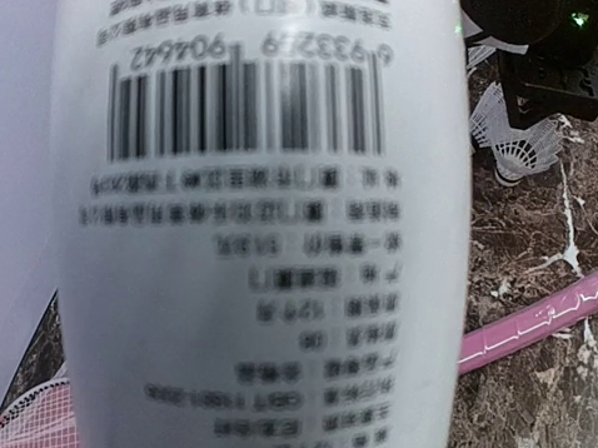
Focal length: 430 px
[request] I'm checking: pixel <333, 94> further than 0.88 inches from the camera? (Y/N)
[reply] Y.
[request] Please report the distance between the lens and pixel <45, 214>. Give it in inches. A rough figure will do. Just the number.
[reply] 21
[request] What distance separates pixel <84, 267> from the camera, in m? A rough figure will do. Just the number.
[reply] 0.05
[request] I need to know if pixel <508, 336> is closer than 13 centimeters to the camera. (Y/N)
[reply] N.
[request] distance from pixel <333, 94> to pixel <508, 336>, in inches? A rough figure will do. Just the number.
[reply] 11
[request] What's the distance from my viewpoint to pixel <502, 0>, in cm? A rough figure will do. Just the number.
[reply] 15
